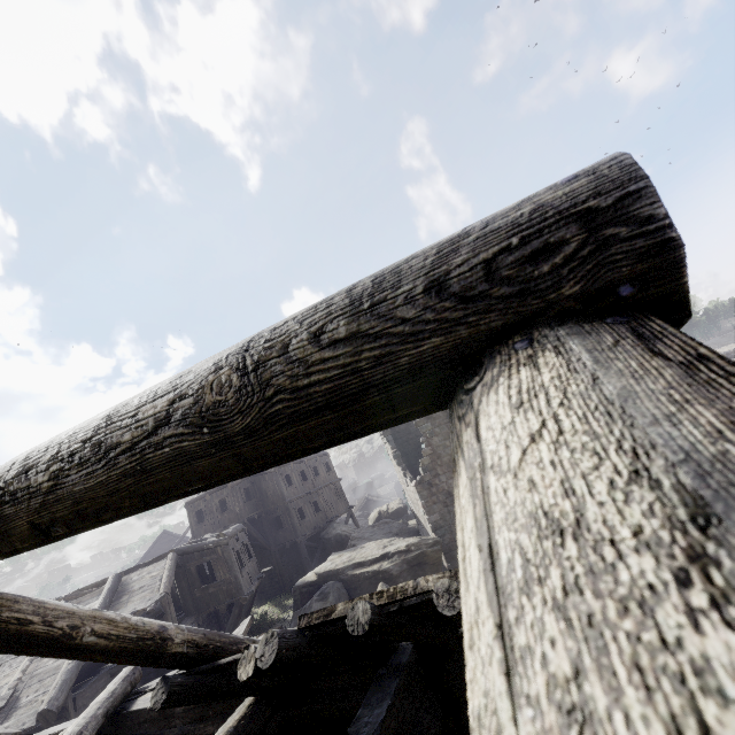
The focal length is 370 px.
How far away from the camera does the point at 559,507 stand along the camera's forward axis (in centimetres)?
40

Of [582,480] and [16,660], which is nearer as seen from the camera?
[582,480]

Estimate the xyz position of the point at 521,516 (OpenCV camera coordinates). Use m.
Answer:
(0.18, 0.18, 0.44)

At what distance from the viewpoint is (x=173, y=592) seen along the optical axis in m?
20.8

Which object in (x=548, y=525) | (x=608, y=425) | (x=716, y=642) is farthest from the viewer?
(x=608, y=425)

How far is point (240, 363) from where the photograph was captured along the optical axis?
108cm

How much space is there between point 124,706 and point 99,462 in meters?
9.15

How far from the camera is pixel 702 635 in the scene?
0.83 ft

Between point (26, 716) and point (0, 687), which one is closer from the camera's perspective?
point (26, 716)

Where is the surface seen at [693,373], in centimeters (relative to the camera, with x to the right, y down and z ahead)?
(44, 1, 49)

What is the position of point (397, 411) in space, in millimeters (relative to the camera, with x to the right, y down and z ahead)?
(78, 114, 948)

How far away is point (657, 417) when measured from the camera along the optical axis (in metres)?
0.42

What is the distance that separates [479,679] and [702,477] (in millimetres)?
300

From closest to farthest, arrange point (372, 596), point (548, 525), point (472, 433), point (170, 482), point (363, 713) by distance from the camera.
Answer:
point (548, 525) → point (472, 433) → point (170, 482) → point (372, 596) → point (363, 713)

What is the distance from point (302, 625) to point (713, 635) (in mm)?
4444

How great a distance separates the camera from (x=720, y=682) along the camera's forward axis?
23 cm

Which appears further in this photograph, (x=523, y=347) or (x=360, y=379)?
(x=360, y=379)

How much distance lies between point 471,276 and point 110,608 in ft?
66.8

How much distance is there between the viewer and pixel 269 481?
93.2 feet

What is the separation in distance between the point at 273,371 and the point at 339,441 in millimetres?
281

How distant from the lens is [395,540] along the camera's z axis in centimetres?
2042

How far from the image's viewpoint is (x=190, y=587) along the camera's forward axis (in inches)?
669

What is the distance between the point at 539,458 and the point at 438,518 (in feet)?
70.0
